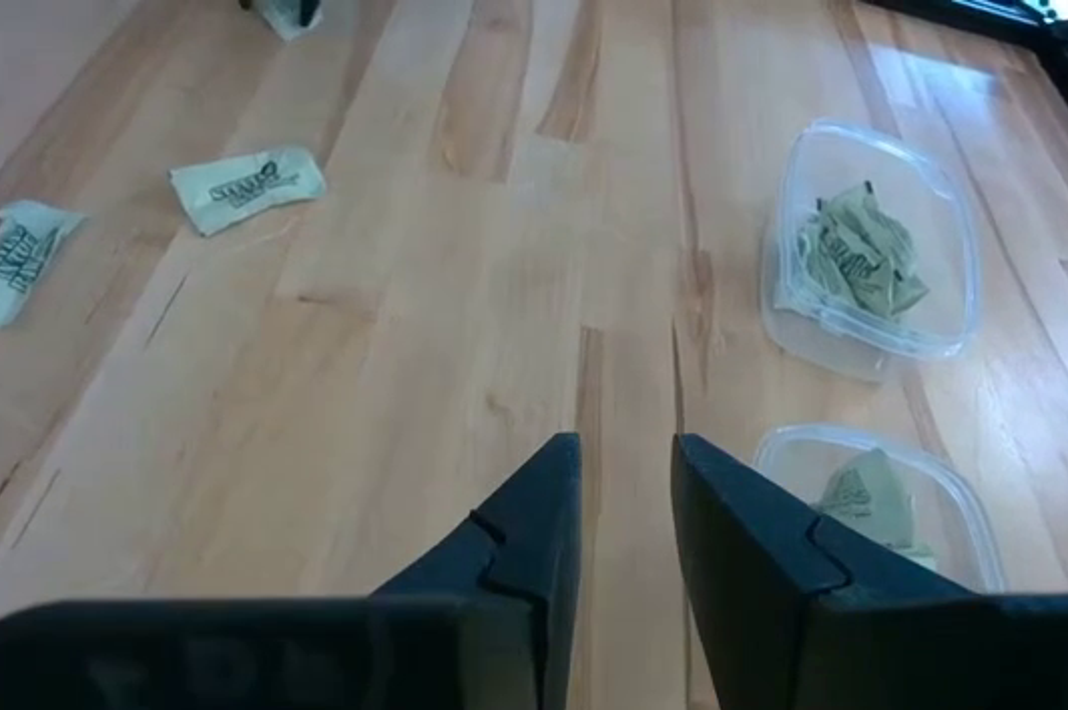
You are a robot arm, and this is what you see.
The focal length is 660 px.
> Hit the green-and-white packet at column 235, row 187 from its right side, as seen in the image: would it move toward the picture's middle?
No.
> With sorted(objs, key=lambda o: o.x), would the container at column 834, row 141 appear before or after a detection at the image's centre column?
After.
